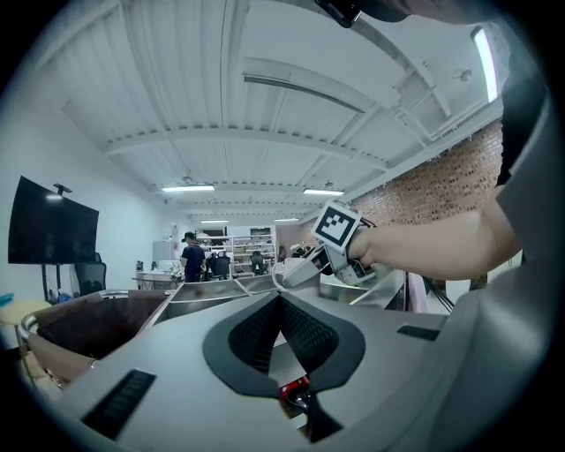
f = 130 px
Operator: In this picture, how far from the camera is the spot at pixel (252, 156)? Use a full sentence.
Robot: The spot at pixel (252, 156) has a depth from the camera of 2.375 m.
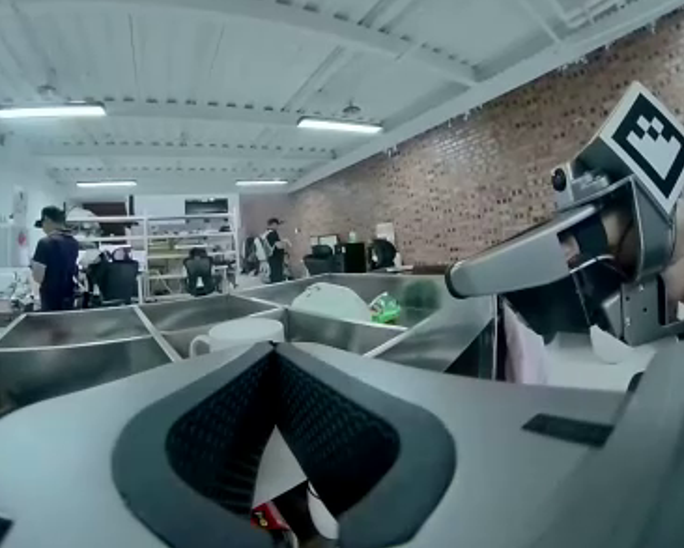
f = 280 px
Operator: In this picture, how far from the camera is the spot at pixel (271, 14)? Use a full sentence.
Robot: The spot at pixel (271, 14) has a depth from the camera of 1.415 m.
